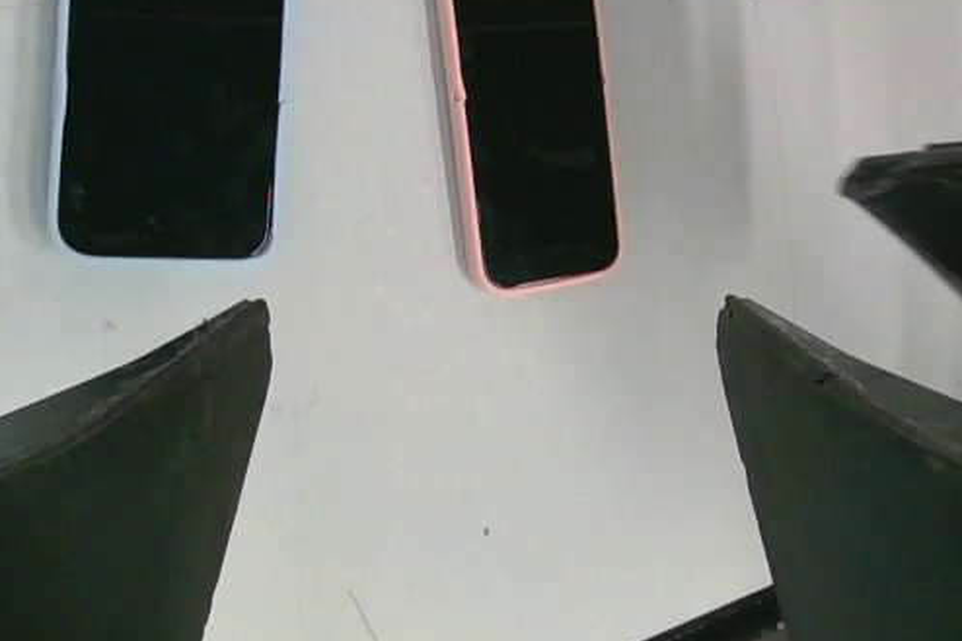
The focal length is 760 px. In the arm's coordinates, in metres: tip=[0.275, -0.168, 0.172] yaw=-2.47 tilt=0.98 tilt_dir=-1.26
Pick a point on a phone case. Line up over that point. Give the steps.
Phone case: at (450, 53)
Going straight down, the gripper lands at: (304, 281)
Offset right in the image ≈ 0.061 m
Offset up in the image ≈ 0.095 m
Image right, in the arm's axes = (cos(yaw), sin(yaw)) = (cos(-2.47), sin(-2.47)) = (-0.783, -0.622)
Image up, in the arm's axes = (-sin(yaw), cos(yaw)) = (0.622, -0.783)
Move = offset right × image right + offset up × image up = 0.061 × (-0.783, -0.622) + 0.095 × (0.622, -0.783) = (0.011, -0.112) m
Target = tip + move = (0.275, -0.168) + (0.011, -0.112) = (0.286, -0.280) m
Length of the move = √(0.011² + (-0.112)²) = 0.113 m
Lined up already (within 0.02 m)? 0.113 ≥ 0.02, so no
